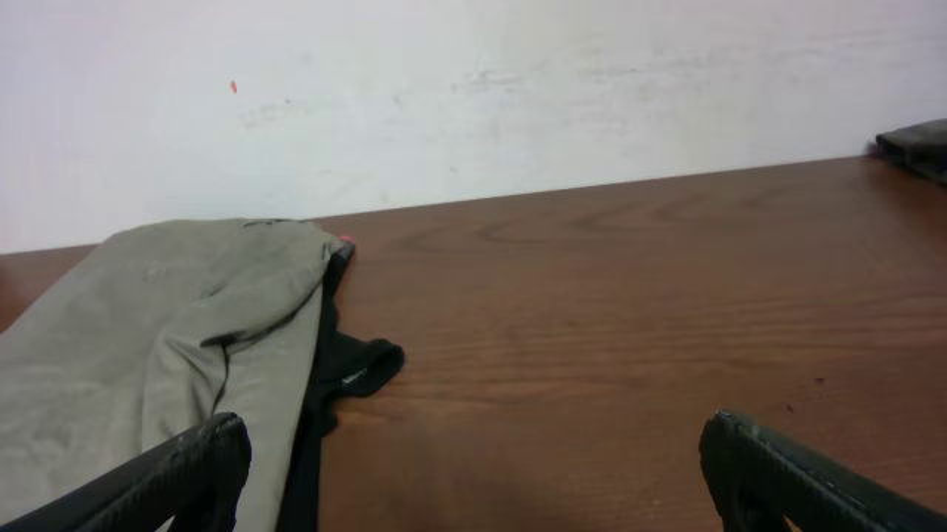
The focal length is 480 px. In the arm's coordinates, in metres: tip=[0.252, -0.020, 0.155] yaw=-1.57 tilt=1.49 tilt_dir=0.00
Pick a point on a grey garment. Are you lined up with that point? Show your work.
Grey garment: at (166, 339)
Where the gripper would land if it went straight down: below the image
Error right in the image ≈ -0.202 m
Error up in the image ≈ 0.170 m
Image right, in the arm's axes = (cos(yaw), sin(yaw)) = (cos(-1.57), sin(-1.57)) = (0.001, -1.000)
Image up, in the arm's axes = (-sin(yaw), cos(yaw)) = (1.000, 0.001)
Move = error right × image right + error up × image up = -0.202 × (0.001, -1.000) + 0.170 × (1.000, 0.001) = (0.170, 0.202) m
New position = tip + move = (0.252, -0.020) + (0.170, 0.202) = (0.422, 0.182) m
Length of the move = √(0.170² + 0.202²) = 0.264 m
Lined up (within 0.02 m)? 0.264 ≥ 0.02, so no
